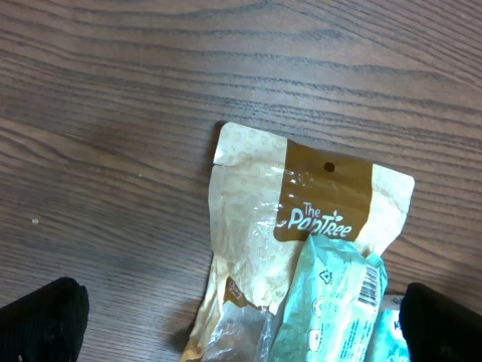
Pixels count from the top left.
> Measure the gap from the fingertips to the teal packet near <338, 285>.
0.126 m.
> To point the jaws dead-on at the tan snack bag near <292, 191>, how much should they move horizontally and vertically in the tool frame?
0.032 m right, then 0.021 m down.
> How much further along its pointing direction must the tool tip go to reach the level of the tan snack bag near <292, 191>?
0.107 m.
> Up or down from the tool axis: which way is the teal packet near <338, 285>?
Down.
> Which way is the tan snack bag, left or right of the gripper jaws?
Right.
